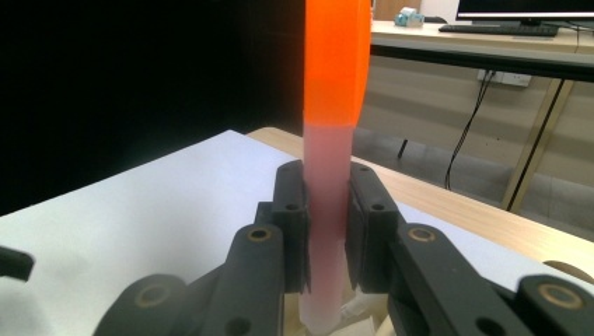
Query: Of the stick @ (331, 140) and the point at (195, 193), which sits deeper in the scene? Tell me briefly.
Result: The farther one is the point at (195, 193).
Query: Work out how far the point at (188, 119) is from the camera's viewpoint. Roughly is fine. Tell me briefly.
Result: Approximately 916 mm.
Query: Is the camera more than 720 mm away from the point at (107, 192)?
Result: No.
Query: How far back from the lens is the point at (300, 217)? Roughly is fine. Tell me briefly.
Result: Depth: 76 mm.
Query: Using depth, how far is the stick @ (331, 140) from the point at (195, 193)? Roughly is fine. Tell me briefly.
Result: Approximately 378 mm.
